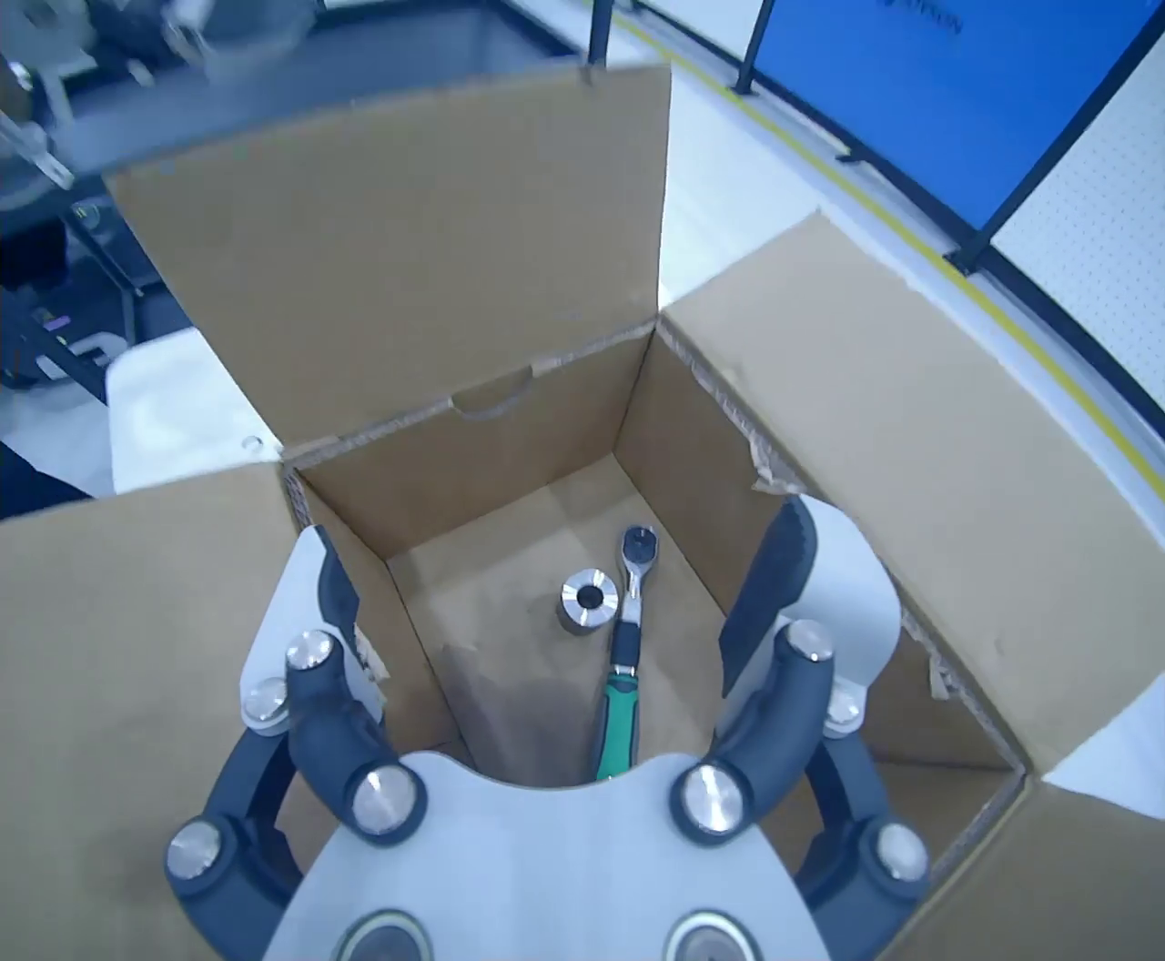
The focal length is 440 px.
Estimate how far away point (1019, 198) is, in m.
1.430
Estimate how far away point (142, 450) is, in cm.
36.7
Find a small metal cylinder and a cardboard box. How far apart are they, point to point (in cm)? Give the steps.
Small metal cylinder: at (588, 599), depth ≈ 30.5 cm
Cardboard box: at (426, 285), depth ≈ 18.9 cm
Difference in the image plane ≈ 18.5 cm
Depth difference = 30.5 - 18.9 = 11.6 cm
Straight-line distance = sqrt(difference in the image plane^2 + depth difference^2) = sqrt(18.5^2 + 11.6^2) = 21.8 cm
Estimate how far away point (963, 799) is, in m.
0.184
